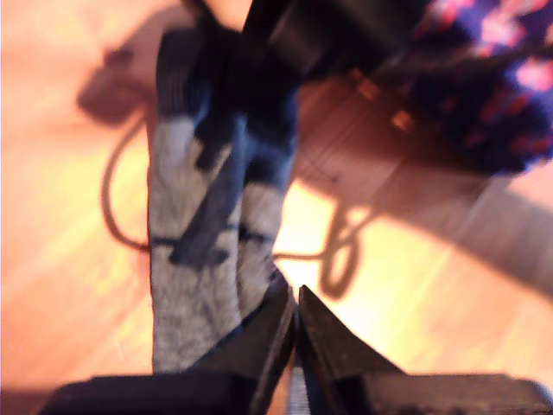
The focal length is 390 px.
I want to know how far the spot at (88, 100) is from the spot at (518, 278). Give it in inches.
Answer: 10 in
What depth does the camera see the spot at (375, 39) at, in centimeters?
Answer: 11 cm
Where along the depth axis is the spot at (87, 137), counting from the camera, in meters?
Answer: 0.19 m
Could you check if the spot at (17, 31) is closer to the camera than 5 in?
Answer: no
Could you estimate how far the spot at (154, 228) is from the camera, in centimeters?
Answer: 17 cm
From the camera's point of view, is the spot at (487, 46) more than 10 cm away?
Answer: yes
